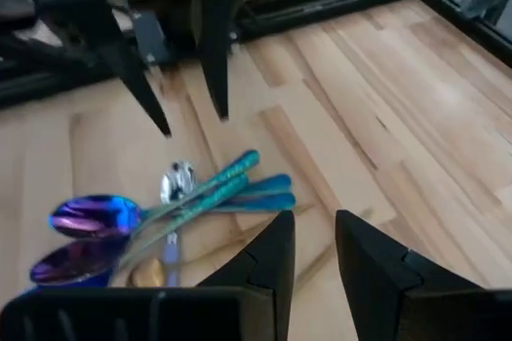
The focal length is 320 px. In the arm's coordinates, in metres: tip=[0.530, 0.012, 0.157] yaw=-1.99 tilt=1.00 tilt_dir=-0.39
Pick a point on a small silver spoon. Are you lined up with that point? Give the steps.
Small silver spoon: pixel (179, 175)
Going straight down, the gripper lands at: (312, 319)
Offset right in the picture: about -0.122 m
Offset up in the picture: about 0.124 m
Picture right, in the arm's axes = (cos(yaw), sin(yaw)) = (cos(-1.99), sin(-1.99)) = (-0.407, -0.913)
Picture up, in the arm's axes = (-sin(yaw), cos(yaw)) = (0.913, -0.407)
Move = offset right * picture right + offset up * picture up = -0.122 * (-0.407, -0.913) + 0.124 * (0.913, -0.407) = (0.163, 0.061) m
New position = tip + move = (0.530, 0.012) + (0.163, 0.061) = (0.693, 0.073) m
Distance to move = sqrt(0.163^2 + 0.061^2) = 0.174 m
Lined up (within 0.02 m)? 0.174 >= 0.02, so no
